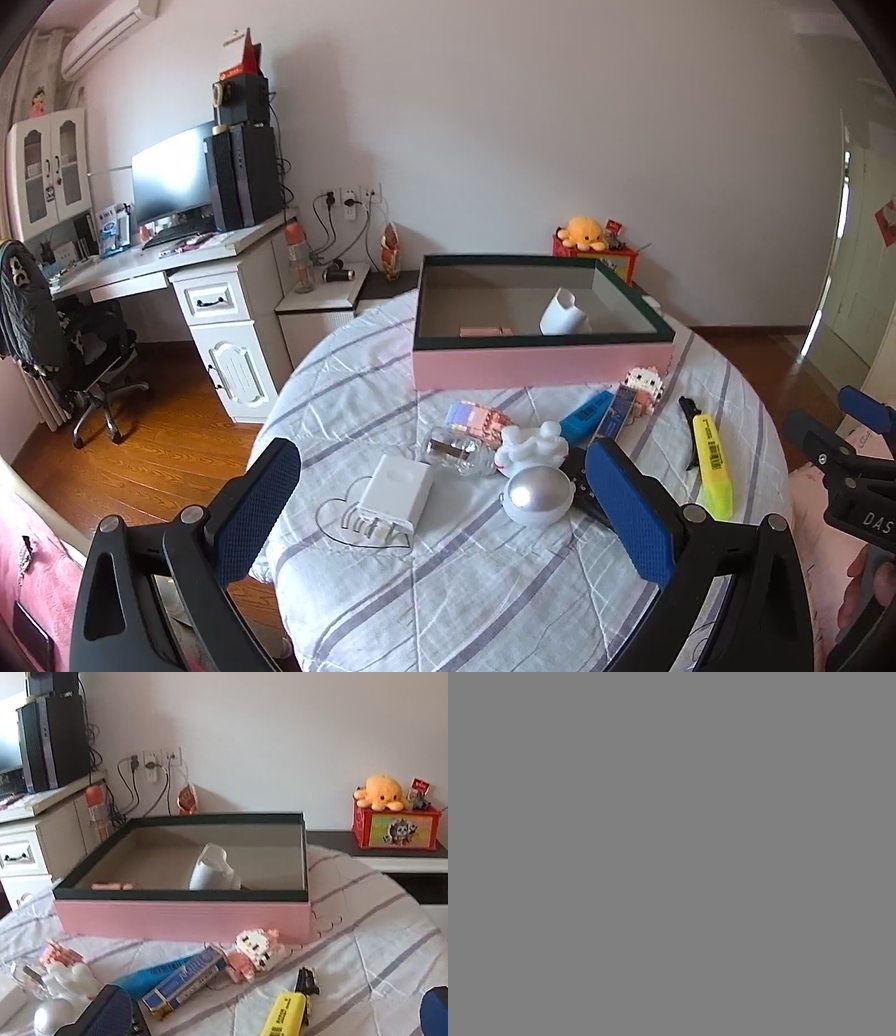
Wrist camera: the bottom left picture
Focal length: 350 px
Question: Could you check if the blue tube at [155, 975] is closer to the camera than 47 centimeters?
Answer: yes

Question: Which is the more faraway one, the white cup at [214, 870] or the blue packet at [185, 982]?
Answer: the white cup

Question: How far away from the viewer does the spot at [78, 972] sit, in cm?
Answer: 24.5 centimeters

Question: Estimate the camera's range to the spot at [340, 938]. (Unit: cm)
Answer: 32.2 centimeters

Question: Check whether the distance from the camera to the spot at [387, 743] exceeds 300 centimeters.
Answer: no

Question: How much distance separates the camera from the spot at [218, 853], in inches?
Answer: 16.2 inches

